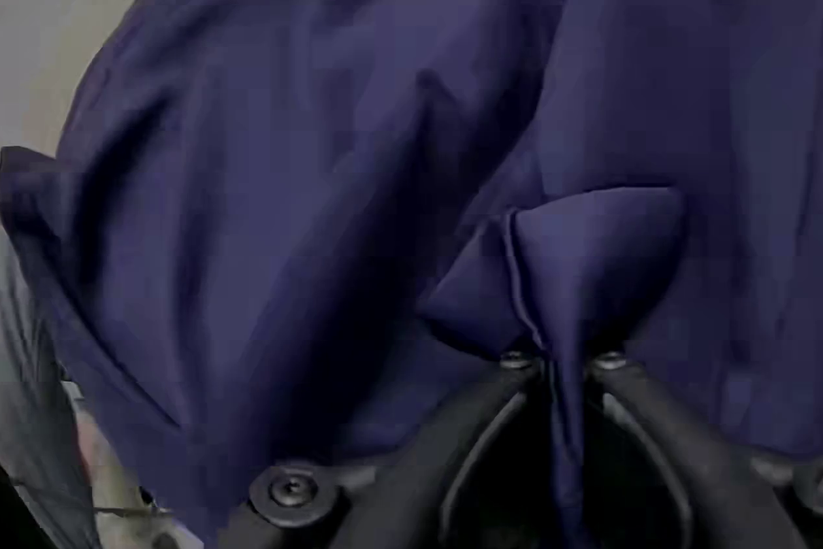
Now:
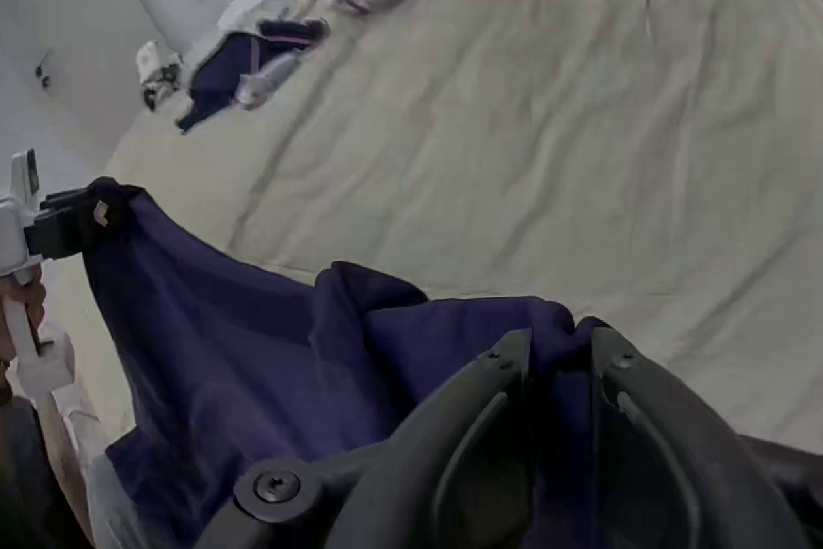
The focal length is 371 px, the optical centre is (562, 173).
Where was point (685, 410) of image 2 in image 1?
on the gripper
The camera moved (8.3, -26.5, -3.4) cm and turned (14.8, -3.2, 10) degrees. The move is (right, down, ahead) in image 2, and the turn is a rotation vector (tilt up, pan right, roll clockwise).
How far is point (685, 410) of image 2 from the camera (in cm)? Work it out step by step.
Match in image 1: it moves with the camera, so can't triangulate
Depth ≈ 6.5 cm
